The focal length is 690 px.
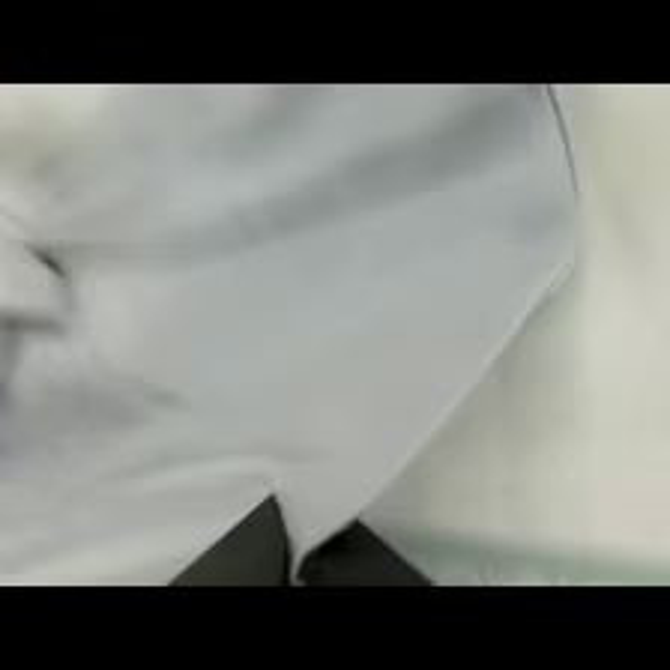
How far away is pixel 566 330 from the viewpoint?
0.942 ft

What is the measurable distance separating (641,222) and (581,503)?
118 mm

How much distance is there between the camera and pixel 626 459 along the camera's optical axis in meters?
0.282

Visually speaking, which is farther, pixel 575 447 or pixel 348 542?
pixel 575 447

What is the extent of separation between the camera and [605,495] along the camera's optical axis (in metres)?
0.289

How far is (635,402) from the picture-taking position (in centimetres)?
27.7

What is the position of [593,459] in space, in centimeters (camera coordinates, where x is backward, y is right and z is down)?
(-28.9, 12.8, 3.7)

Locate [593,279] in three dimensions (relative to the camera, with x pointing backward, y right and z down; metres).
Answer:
(-0.278, 0.122, -0.037)

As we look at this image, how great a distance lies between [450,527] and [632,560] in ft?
0.260

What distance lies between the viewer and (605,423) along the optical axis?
28.5 centimetres

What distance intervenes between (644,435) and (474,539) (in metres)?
0.091

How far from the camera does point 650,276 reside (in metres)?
0.264

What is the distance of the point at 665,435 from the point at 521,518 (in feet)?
0.234

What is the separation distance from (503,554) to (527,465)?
1.78 inches

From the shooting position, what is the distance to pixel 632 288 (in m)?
0.269

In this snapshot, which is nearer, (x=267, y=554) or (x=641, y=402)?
(x=267, y=554)

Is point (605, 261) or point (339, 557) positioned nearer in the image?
point (339, 557)

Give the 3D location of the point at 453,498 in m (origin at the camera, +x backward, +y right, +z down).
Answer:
(-0.328, 0.078, 0.060)

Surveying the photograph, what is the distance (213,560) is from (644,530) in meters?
0.214

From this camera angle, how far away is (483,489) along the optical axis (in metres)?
0.320

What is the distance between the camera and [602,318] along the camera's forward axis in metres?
0.278
